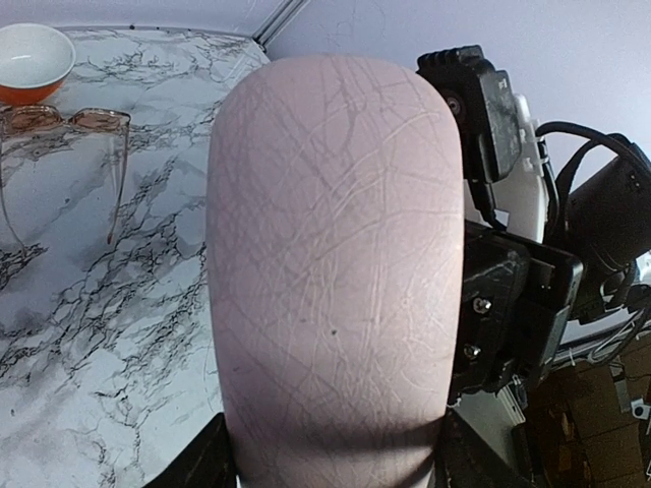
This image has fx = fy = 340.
[request] What's the depth of the spot at (415, 63) in this frame (mm)? Answer in a sentence.
[reply] It's about 601 millimeters away.
[request] What's the depth of the spot at (308, 304) in this frame (mm)? Answer in a sentence.
[reply] It's about 73 millimeters away.
[request] What's the depth of the spot at (113, 252) in this frame (mm)? Answer in a sentence.
[reply] It's about 284 millimeters away.
[request] What's the depth of the spot at (607, 206) in this frame (mm)? Answer in a sentence.
[reply] It's about 142 millimeters away.
[request] What's the depth of the spot at (402, 302) in this frame (mm)? Answer in a sentence.
[reply] It's about 75 millimeters away.
[request] What's the depth of the spot at (46, 170) in this frame (mm)? Answer in a sentence.
[reply] It's about 256 millimeters away.
[request] From where this photo was taken, how far away is the spot at (144, 126) (mm)? Tell me briefly.
[reply] 367 millimeters, roughly.
